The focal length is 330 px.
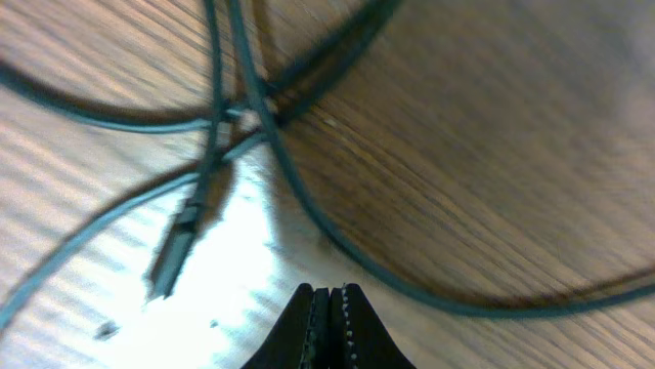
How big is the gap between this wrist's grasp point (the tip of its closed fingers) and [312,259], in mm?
19

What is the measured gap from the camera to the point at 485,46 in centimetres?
9.5

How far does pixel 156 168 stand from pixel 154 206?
1.3 centimetres

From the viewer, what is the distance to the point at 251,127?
100 mm

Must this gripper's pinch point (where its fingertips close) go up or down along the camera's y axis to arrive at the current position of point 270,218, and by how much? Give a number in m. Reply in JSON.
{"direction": "up", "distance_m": 0.023}

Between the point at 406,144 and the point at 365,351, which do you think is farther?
the point at 406,144

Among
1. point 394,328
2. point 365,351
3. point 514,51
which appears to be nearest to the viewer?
point 365,351

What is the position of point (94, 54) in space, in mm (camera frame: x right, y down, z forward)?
(-67, -37, 93)

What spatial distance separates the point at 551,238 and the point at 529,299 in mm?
24

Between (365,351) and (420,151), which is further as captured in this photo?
(420,151)

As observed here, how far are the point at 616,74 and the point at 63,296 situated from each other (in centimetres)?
19.1

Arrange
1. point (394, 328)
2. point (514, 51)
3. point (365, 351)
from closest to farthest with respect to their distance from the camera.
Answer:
point (365, 351) → point (514, 51) → point (394, 328)

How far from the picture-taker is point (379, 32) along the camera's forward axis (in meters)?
0.093

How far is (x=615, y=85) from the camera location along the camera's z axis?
98 millimetres

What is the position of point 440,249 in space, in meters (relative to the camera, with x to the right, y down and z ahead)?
(0.037, 0.022, 0.111)

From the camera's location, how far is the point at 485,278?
0.115 metres

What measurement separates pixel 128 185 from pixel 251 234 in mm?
41

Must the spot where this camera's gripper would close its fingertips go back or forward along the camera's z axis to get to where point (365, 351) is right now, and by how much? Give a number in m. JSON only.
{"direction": "back", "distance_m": 0.035}

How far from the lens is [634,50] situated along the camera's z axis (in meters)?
0.095

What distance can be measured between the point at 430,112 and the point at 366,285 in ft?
0.200

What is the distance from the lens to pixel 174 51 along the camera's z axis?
93 millimetres

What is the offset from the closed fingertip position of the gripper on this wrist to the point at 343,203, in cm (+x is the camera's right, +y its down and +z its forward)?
(0.5, -2.8, 1.1)

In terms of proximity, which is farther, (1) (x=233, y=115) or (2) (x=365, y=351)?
(1) (x=233, y=115)

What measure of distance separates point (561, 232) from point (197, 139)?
0.400 feet

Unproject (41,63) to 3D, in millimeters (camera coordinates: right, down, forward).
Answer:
(-82, -35, 94)

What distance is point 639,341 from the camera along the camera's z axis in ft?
0.403

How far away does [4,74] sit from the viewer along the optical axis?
0.094 metres
